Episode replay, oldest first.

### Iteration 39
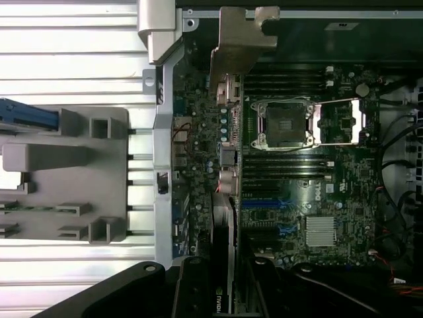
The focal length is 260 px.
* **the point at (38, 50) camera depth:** 0.40m
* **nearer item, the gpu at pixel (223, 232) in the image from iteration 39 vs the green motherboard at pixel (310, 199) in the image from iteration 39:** the gpu

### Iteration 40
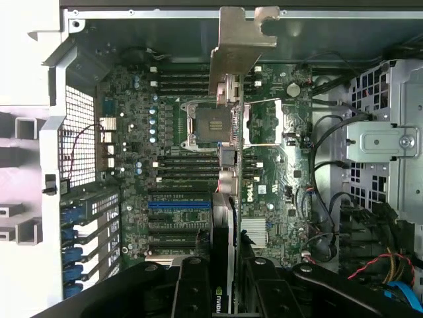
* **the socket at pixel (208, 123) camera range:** 0.38m

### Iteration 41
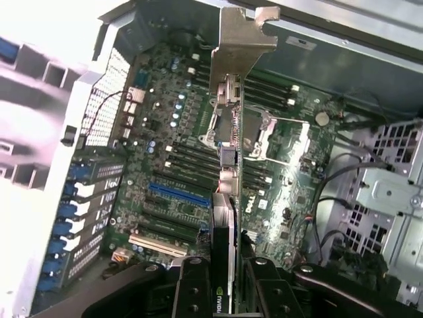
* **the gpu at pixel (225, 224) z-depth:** 0.13m
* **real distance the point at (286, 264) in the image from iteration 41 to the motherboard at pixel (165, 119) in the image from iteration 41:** 0.28m
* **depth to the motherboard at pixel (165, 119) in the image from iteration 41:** 0.38m
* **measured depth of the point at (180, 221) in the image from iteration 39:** 0.28m
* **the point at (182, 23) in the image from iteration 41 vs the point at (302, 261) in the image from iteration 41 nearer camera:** the point at (182, 23) in the image from iteration 41
